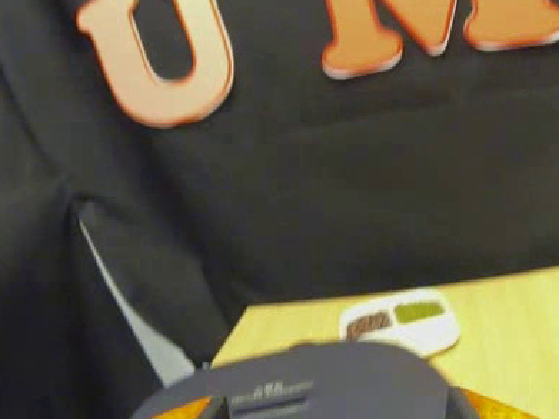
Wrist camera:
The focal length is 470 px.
For the point at (160, 89) and the point at (230, 26), how much farther from the camera is the first? Reply in plain English.
Answer: Compared with the point at (230, 26), the point at (160, 89) is farther from the lens by 11.7 cm.
For the point at (245, 17) and the point at (539, 149), how much farther from the camera is the first? Reply in plain English.
Answer: Compared with the point at (539, 149), the point at (245, 17) is farther from the lens by 10.5 cm.
For the point at (135, 233) and the point at (372, 119), how much farther from the camera is the first? Reply in plain English.
Answer: Compared with the point at (372, 119), the point at (135, 233) is farther from the lens by 38.5 cm.
